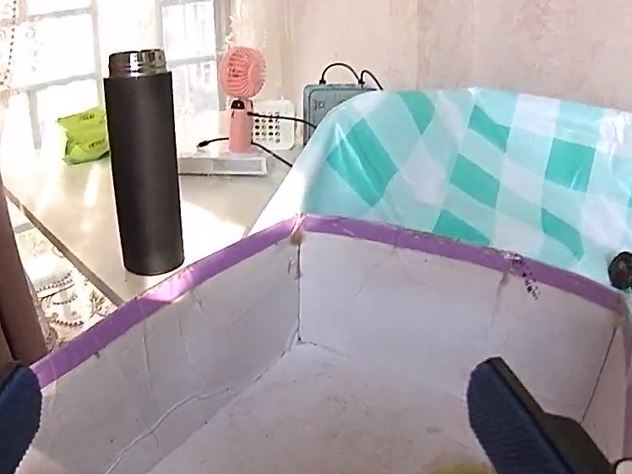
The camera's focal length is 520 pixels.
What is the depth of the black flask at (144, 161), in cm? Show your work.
Real size ≈ 6.2 cm
Opposite edges: (111, 164), (177, 160)
Apparent size = √((177 - 111)² + (164 - 160)²) = 66 px
Depth = focal length × real size / apparent size = 520 × 6.2 / 66 = 48.8 cm
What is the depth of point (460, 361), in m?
0.35
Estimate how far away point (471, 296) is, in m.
0.33
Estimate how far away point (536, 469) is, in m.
0.07
